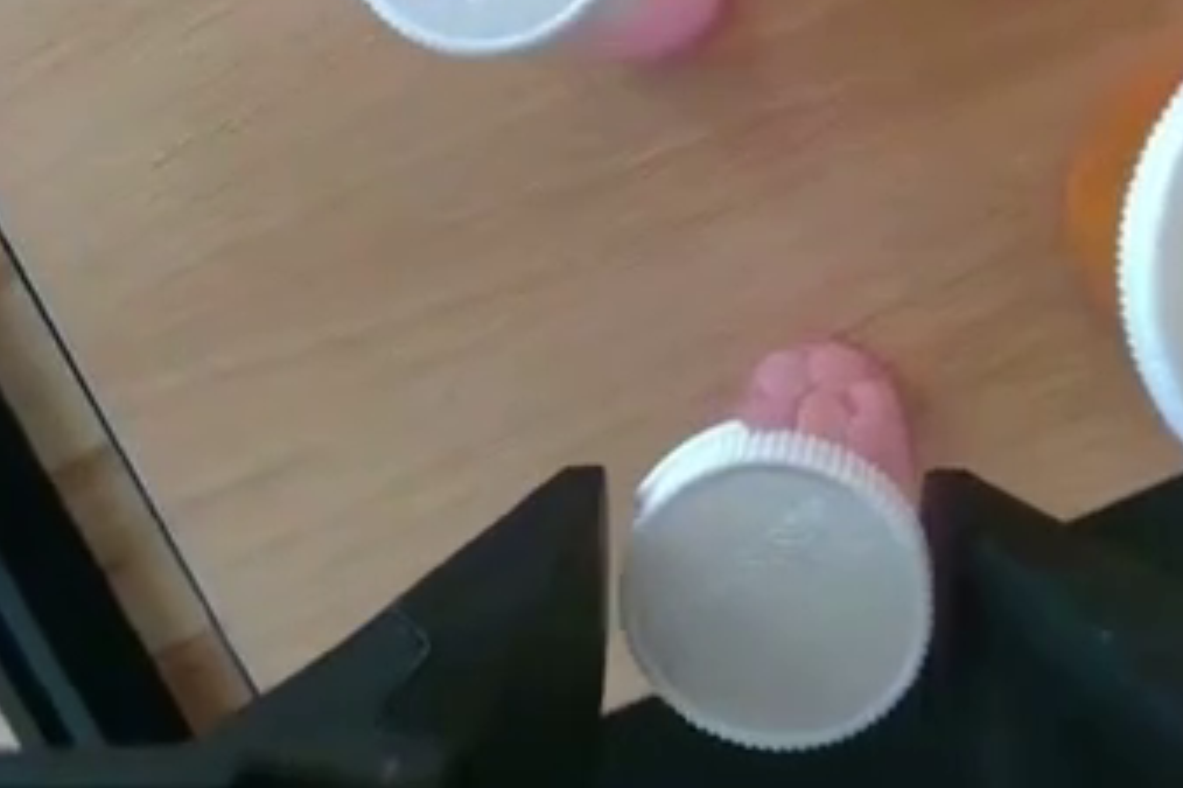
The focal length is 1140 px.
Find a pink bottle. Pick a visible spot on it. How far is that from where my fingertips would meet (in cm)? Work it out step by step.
Where the fingertips would meet: at (769, 518), depth ≈ 11.0 cm
Pink bottle: at (768, 597), depth ≈ 9.7 cm
Ahead = object depth − fingertip depth = 9.7 − 11.0 = -1.3 cm
Right of the fingertips ≈ -0.1 cm
Down from the fingertips ≈ 0.5 cm
Total distance = √(ahead² + right² + down²) = √((-1.3)² + (-0.1)² + 0.5²) = 1.4 cm
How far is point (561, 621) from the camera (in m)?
0.080
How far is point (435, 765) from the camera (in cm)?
5.6
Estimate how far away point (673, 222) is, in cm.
15.5
